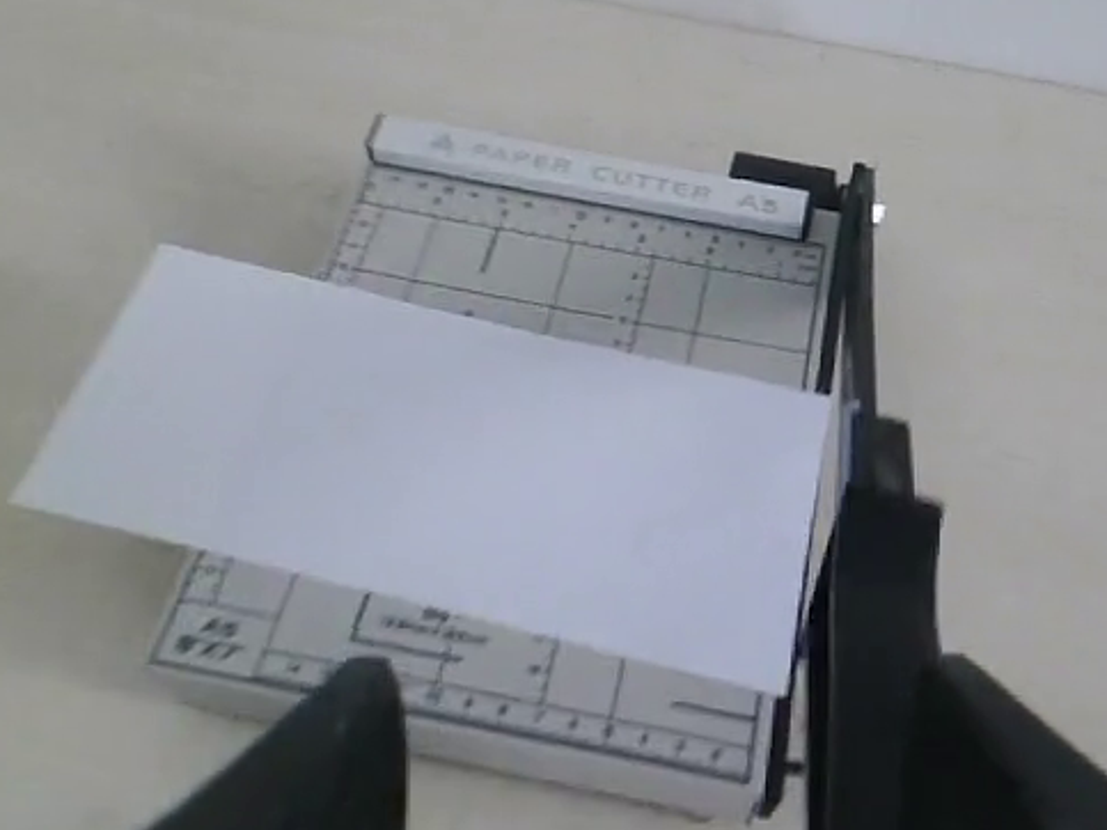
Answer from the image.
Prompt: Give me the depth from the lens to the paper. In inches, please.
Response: 14.2 inches

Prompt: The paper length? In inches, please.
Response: 9.6 inches

